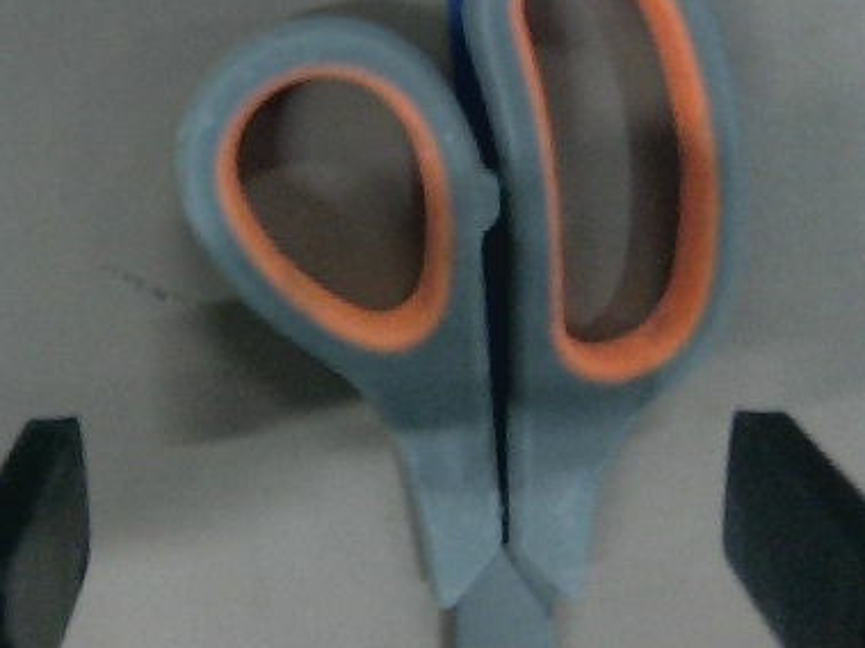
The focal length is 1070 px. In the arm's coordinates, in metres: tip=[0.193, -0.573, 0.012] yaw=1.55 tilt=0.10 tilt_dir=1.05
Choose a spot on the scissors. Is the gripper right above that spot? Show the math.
Scissors: pixel (505, 452)
Where the gripper would land: (405, 431)
Error right in the picture ≈ 0.016 m
Error up in the picture ≈ -0.007 m
Picture right, in the arm's axes = (cos(yaw), sin(yaw)) = (cos(1.55), sin(1.55)) = (0.021, 1.000)
Picture up, in the arm's axes = (-sin(yaw), cos(yaw)) = (-1.000, 0.021)
Move = error right × picture right + error up × picture up = 0.016 × (0.021, 1.000) + (-0.007) × (-1.000, 0.021) = (0.007, 0.016) m
Target = tip + move = (0.193, -0.573) + (0.007, 0.016) = (0.200, -0.557) m
Distance to move = √(0.007² + 0.016²) = 0.017 m
Lined up (within 0.02 m)? 0.017 < 0.02, so yes
